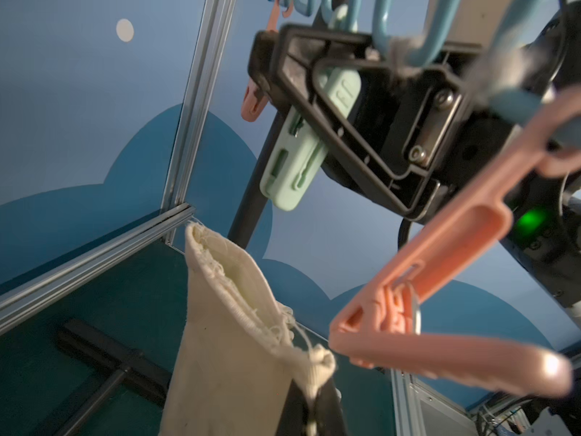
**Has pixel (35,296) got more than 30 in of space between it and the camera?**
no

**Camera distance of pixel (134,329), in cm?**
43.9 cm

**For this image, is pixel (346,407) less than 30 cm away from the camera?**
no

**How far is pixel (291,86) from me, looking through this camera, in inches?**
3.4 in

